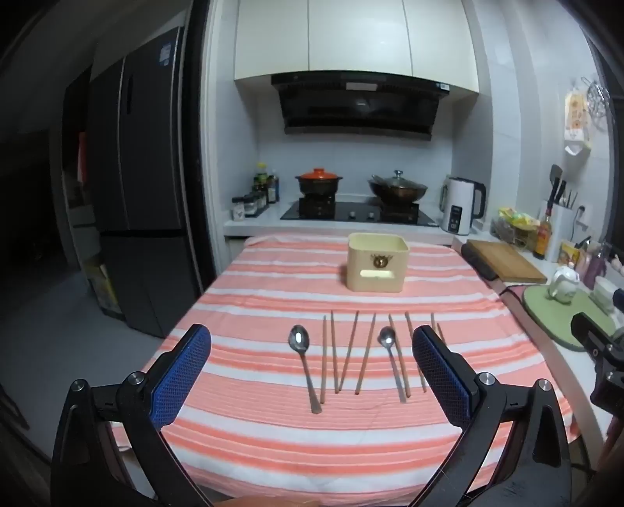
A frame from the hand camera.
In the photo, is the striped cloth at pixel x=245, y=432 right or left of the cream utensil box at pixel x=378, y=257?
Left
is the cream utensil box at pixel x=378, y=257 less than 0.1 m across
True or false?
False
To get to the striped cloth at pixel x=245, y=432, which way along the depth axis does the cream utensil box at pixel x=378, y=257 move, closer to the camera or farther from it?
Closer
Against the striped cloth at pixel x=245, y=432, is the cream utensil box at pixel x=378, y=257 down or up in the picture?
Up
